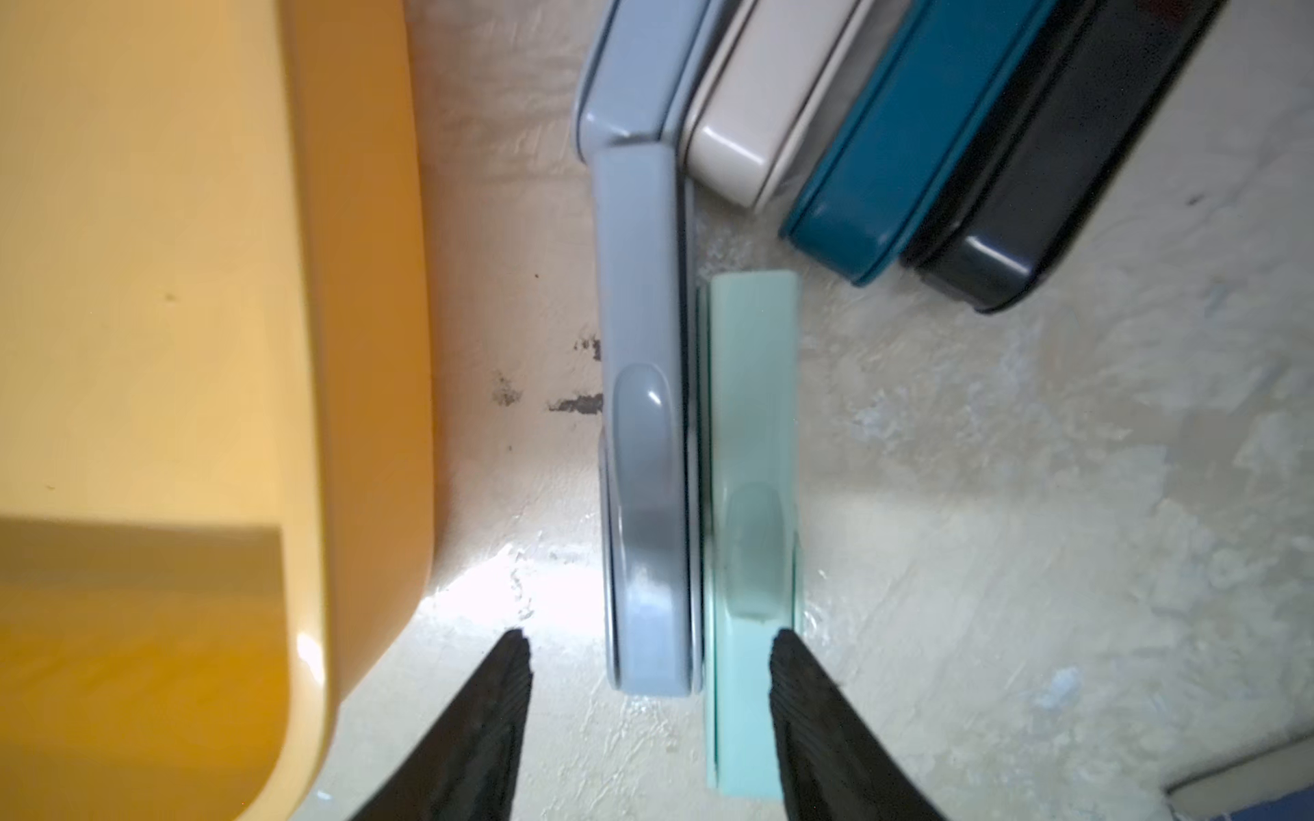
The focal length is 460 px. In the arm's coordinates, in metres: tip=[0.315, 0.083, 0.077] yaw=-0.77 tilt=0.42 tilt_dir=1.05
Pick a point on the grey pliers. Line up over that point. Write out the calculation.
Grey pliers: at (643, 426)
Where the gripper would land: (664, 601)
Error right in the image ≈ -0.006 m
Error up in the image ≈ 0.045 m
Image right, in the arm's axes = (cos(yaw), sin(yaw)) = (cos(-0.77), sin(-0.77)) = (0.718, -0.696)
Image up, in the arm's axes = (-sin(yaw), cos(yaw)) = (0.696, 0.718)
Move = error right × image right + error up × image up = -0.006 × (0.718, -0.696) + 0.045 × (0.696, 0.718) = (0.027, 0.036) m
Target = tip + move = (0.315, 0.083) + (0.027, 0.036) = (0.342, 0.119) m
Distance to move = √(0.027² + 0.036²) = 0.045 m
Lined up before moving (within 0.02 m)? 0.045 ≥ 0.02, so no
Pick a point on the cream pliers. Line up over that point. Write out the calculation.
Cream pliers: at (754, 122)
Where the gripper would land: (664, 601)
Error right in the image ≈ 0.021 m
Error up in the image ≈ 0.114 m
Image right, in the arm's axes = (cos(yaw), sin(yaw)) = (cos(-0.77), sin(-0.77)) = (0.718, -0.696)
Image up, in the arm's axes = (-sin(yaw), cos(yaw)) = (0.696, 0.718)
Move = error right × image right + error up × image up = 0.021 × (0.718, -0.696) + 0.114 × (0.696, 0.718) = (0.094, 0.067) m
Target = tip + move = (0.315, 0.083) + (0.094, 0.067) = (0.409, 0.150) m
Distance to move = √(0.094² + 0.067²) = 0.115 m
Lined up before moving (within 0.02 m)? 0.115 ≥ 0.02, so no
